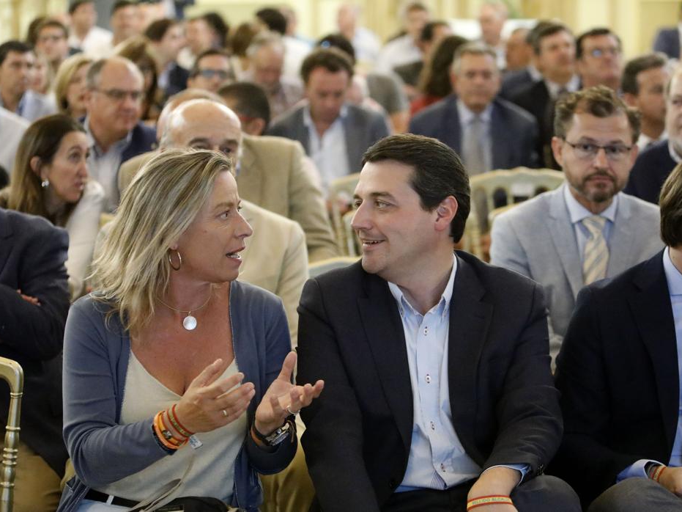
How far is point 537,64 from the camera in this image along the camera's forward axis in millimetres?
8701

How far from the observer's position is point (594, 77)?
7.26 meters

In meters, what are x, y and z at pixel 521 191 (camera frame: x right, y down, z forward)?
(0.81, -0.29, 5.03)

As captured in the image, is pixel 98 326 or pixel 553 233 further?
pixel 553 233

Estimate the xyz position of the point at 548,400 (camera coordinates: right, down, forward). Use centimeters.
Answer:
(50, 35, 271)

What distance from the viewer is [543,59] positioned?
26.4 ft

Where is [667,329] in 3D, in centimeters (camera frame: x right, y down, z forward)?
(83, 19, 284)

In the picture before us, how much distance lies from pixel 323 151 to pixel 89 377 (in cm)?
430

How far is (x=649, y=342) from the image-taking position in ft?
9.31

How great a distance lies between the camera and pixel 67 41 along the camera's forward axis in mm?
9588

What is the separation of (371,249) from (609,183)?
4.47 ft

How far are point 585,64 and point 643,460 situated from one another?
16.2ft

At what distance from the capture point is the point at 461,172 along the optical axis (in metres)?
2.85

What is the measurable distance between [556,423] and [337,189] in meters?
2.53

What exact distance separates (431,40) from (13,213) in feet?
23.9

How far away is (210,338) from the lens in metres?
2.73

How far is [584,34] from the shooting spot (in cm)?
739

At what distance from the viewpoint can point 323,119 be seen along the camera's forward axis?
679 cm

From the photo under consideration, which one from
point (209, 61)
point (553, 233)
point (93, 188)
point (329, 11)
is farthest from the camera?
point (329, 11)

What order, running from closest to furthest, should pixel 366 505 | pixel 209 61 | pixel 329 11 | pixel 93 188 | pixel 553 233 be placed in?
pixel 366 505, pixel 553 233, pixel 93 188, pixel 209 61, pixel 329 11

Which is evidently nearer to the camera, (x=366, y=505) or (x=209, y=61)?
(x=366, y=505)

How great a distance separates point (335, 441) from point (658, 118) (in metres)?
4.01

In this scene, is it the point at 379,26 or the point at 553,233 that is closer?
the point at 553,233
